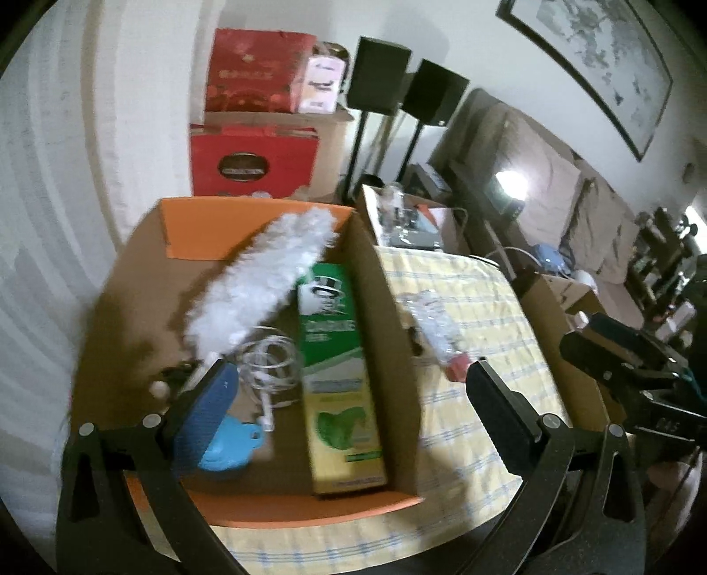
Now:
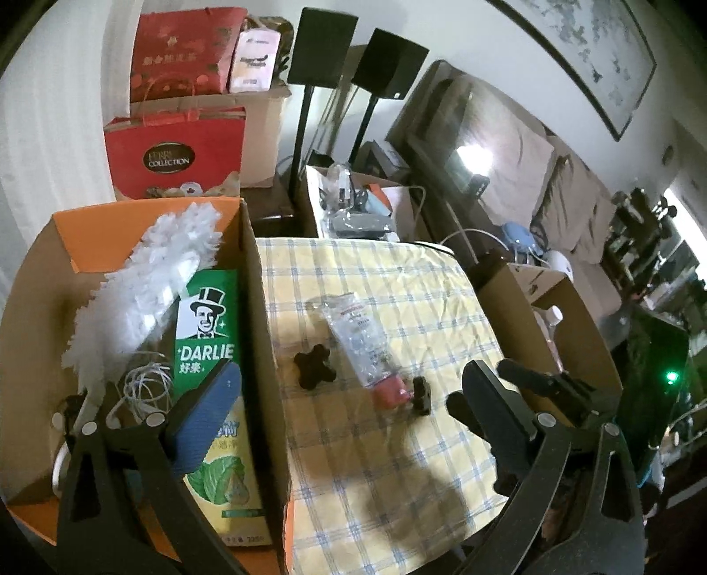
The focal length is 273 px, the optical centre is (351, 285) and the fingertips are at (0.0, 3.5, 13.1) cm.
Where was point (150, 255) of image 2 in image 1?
[286, 243]
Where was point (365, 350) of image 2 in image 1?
[443, 334]
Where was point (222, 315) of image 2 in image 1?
[340, 298]
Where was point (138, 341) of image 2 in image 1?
[260, 316]
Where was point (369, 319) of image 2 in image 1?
[444, 310]
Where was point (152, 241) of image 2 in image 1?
[279, 232]
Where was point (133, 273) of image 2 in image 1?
[267, 257]
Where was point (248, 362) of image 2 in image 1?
[366, 335]
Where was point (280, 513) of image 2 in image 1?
[395, 455]
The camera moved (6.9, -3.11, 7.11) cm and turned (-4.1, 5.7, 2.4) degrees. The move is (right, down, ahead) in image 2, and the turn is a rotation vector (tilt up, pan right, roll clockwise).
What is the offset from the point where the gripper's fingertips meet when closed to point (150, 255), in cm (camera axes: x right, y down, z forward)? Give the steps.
Match in image 1: (286, 243)
Lens distortion: too large to triangulate
Estimated depth ~ 16.8 cm
Right of the camera ~ -15.5 cm
Down from the camera ~ -2.3 cm
Offset = (right, down, depth) - fingertips = (-15.5, -2.3, 16.8) - (0.0, 3.5, 13.1) = (-15.5, -5.8, 3.7) cm
Would closing now pinch that exact spot? no
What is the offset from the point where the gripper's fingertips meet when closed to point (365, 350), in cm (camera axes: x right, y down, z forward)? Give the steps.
Match in image 1: (443, 334)
Lens distortion: too large to triangulate
Estimated depth ~ 25.9 cm
Right of the camera ~ 1.4 cm
Down from the camera ~ 6.3 cm
Offset = (right, down, depth) - fingertips = (1.4, 6.3, 25.9) - (0.0, 3.5, 13.1) = (1.4, 2.8, 12.8) cm
Would closing now pinch that exact spot? no
